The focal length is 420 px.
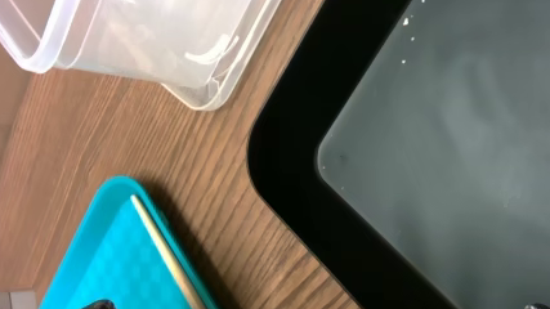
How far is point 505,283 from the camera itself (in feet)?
0.51

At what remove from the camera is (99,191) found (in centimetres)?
32.4

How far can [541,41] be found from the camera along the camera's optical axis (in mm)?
153

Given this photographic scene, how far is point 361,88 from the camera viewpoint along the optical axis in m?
0.20

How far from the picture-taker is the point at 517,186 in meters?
0.15

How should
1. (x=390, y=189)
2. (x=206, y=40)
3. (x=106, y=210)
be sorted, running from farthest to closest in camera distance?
(x=106, y=210)
(x=206, y=40)
(x=390, y=189)

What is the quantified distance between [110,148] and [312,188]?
21.5 centimetres

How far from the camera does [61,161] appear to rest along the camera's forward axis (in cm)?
41.4

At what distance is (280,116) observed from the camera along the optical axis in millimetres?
191

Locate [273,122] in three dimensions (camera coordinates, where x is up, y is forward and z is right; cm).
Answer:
(1.4, 19.1, 0.0)

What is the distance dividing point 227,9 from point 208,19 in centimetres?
1.4

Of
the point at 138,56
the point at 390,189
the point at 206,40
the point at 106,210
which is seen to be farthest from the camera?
the point at 106,210

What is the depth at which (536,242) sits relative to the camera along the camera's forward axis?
14.8 centimetres

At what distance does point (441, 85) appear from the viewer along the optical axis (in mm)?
178

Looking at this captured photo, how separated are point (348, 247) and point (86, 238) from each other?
0.812ft

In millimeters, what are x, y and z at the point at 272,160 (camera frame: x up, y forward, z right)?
(-3, 196, -1)

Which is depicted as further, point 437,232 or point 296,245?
point 296,245

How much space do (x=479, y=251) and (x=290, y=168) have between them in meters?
0.09

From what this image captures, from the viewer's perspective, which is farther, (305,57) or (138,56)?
(138,56)

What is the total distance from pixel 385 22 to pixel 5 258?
0.49 m

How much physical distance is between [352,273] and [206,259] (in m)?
0.13

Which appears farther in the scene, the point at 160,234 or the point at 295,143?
the point at 160,234

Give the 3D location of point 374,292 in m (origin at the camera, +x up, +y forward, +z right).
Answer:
(-0.056, 0.162, 0.040)
